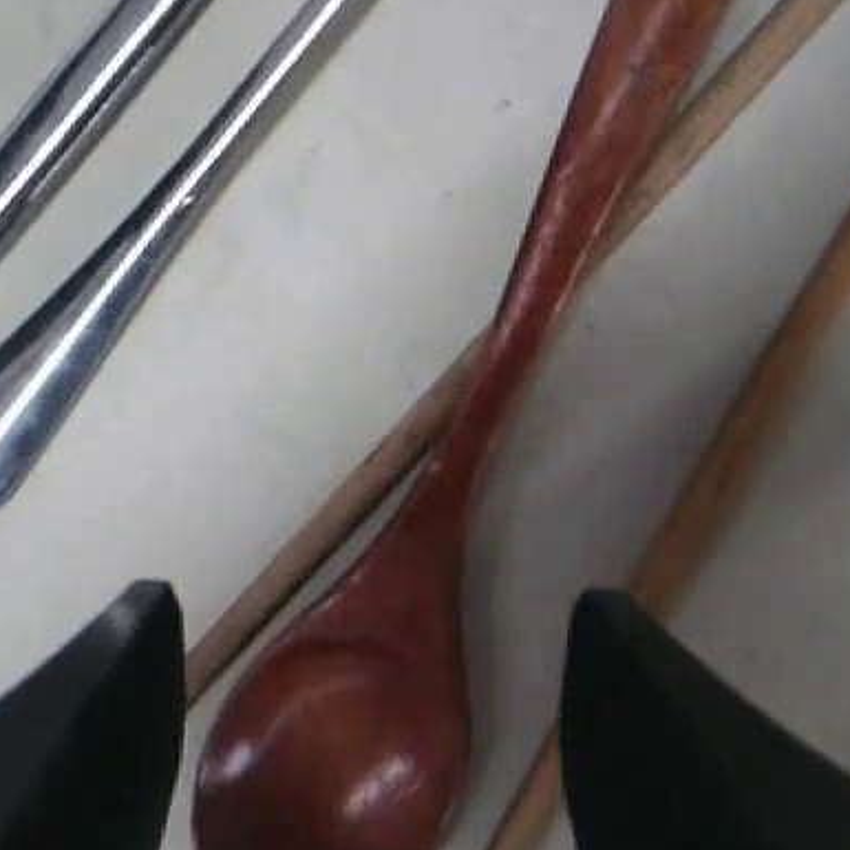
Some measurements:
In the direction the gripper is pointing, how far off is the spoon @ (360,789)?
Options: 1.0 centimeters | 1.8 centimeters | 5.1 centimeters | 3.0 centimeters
3.0 centimeters

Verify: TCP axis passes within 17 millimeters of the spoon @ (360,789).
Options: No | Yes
No

